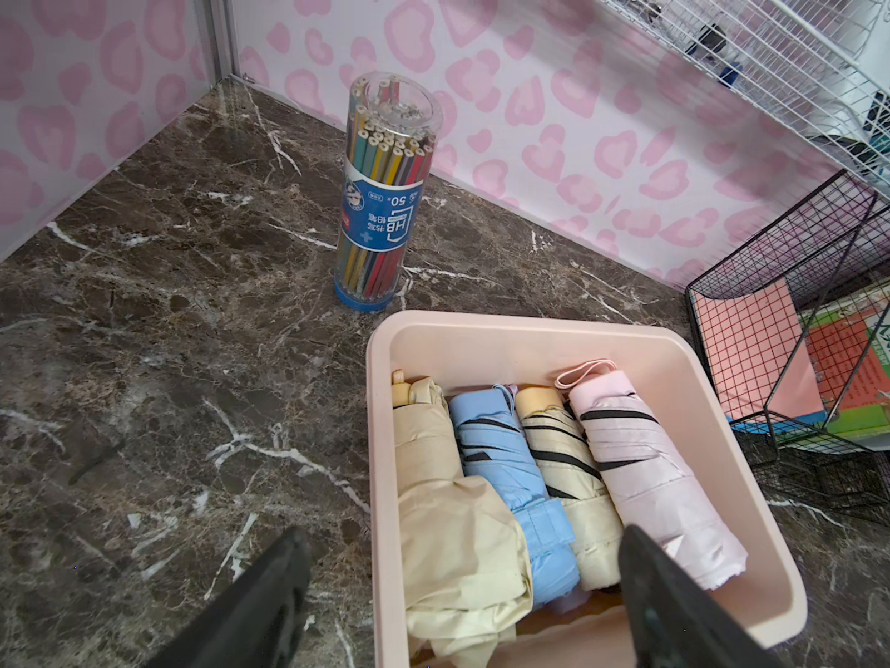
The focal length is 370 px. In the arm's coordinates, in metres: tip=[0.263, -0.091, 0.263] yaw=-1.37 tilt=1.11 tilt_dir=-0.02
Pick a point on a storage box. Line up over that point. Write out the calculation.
Storage box: pixel (476, 351)
Where the gripper would land: (374, 571)
Error right in the picture ≈ 0.068 m
Error up in the picture ≈ 0.142 m
Picture right, in the arm's axes = (cos(yaw), sin(yaw)) = (cos(-1.37), sin(-1.37)) = (0.199, -0.980)
Picture up, in the arm's axes = (-sin(yaw), cos(yaw)) = (0.980, 0.199)
Move = error right × picture right + error up × picture up = 0.068 × (0.199, -0.980) + 0.142 × (0.980, 0.199) = (0.153, -0.038) m
New position = tip + move = (0.263, -0.091) + (0.153, -0.038) = (0.416, -0.129) m
Distance to move = √(0.153² + (-0.038)²) = 0.158 m
Lined up before moving (within 0.02 m)? 0.158 ≥ 0.02, so no
